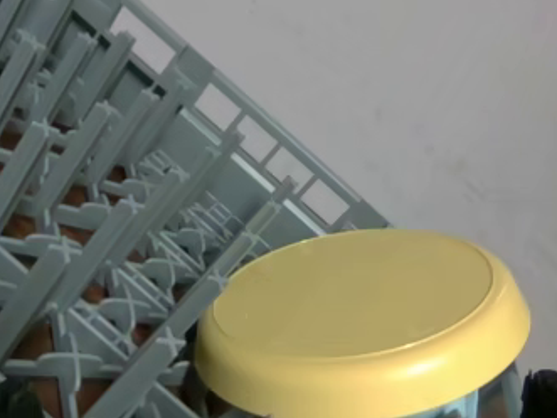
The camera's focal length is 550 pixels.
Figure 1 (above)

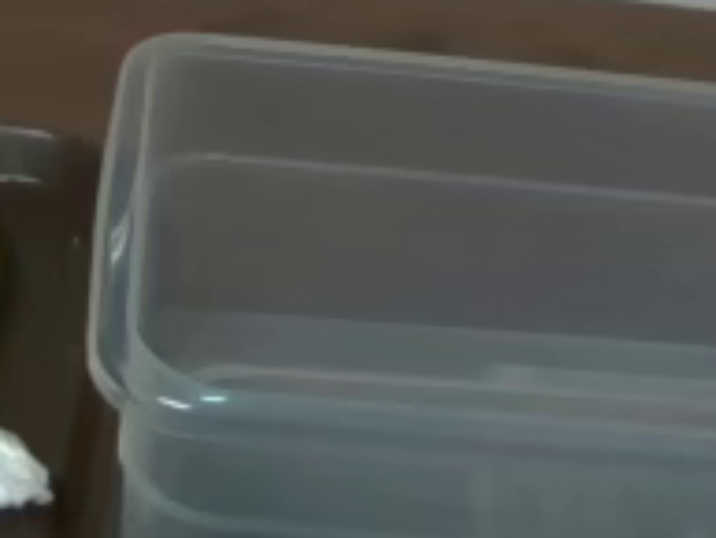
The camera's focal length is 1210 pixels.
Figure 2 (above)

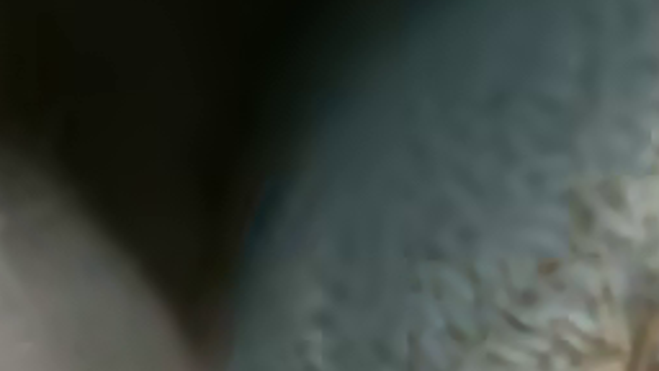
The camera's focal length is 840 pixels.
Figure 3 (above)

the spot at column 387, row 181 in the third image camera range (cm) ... 9.9
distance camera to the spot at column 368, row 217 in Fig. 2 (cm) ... 33.9
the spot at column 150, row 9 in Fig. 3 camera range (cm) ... 8.3
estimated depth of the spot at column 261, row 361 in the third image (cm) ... 10.5
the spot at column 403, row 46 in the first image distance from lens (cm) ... 56.5
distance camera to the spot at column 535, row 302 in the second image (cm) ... 36.8
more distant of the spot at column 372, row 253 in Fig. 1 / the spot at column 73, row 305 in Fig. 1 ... spot at column 372, row 253 in Fig. 1
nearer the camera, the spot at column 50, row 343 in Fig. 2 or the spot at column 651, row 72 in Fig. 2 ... spot at column 50, row 343 in Fig. 2
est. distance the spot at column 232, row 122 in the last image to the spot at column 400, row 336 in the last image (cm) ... 3.6
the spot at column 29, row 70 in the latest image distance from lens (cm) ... 8.3
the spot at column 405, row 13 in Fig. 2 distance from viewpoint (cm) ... 57.7
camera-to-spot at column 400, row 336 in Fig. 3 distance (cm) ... 10.7
